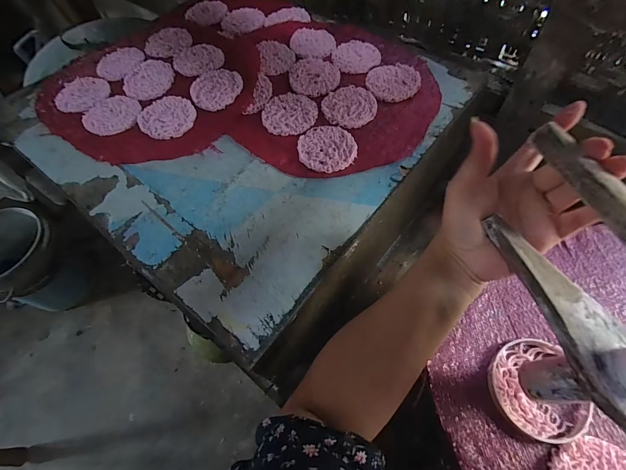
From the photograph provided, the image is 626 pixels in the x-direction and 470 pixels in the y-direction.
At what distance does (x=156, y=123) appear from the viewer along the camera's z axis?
0.46m

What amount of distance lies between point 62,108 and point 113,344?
1048 millimetres

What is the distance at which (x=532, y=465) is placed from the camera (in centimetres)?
28.1

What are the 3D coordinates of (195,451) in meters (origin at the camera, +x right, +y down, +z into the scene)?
(-0.403, 0.746, 1.108)

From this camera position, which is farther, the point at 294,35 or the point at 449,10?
the point at 449,10

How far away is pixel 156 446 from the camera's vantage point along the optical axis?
1.12 m

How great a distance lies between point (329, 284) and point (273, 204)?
11.9 centimetres

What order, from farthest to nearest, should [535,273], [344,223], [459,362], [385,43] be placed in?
1. [385,43]
2. [344,223]
3. [459,362]
4. [535,273]

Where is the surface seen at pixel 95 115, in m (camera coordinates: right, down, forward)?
(-0.319, -0.175, 0.472)

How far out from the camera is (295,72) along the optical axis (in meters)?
0.50

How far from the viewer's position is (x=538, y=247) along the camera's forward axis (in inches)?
10.06

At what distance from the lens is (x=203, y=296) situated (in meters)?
0.34

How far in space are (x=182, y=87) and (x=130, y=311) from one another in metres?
1.10

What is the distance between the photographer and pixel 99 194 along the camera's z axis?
40.6 cm

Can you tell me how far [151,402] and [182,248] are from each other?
1122 mm

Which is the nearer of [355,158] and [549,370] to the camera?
[549,370]

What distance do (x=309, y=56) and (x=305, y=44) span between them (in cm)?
3.7

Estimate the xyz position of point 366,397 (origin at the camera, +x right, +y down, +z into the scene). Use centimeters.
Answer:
(4.3, 12.9, 25.6)

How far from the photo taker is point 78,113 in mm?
476

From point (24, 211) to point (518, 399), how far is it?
1.65 metres

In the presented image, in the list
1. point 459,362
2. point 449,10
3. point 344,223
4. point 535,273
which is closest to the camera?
point 535,273

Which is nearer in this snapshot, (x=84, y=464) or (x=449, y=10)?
(x=449, y=10)

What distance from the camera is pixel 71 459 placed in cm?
108.2
